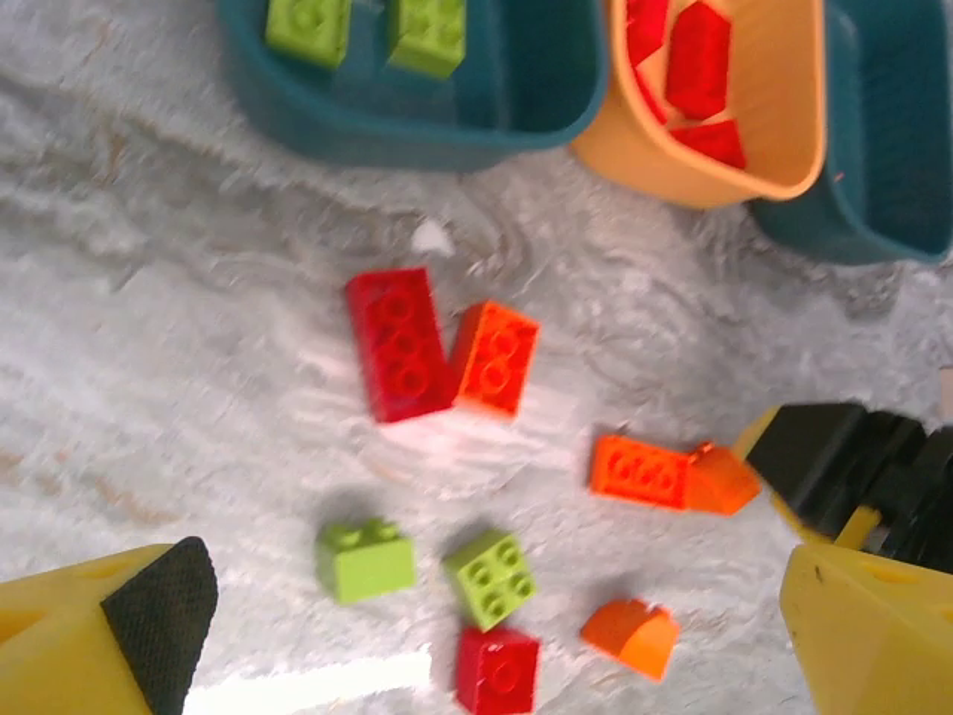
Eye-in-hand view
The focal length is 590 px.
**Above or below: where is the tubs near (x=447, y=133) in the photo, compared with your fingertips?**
The tubs near (x=447, y=133) appears above the fingertips in the photo.

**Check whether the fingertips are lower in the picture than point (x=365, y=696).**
No.

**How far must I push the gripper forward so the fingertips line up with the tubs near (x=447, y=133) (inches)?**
Approx. 6.4 inches.

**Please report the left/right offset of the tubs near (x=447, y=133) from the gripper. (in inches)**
Should be 0.7 inches left.

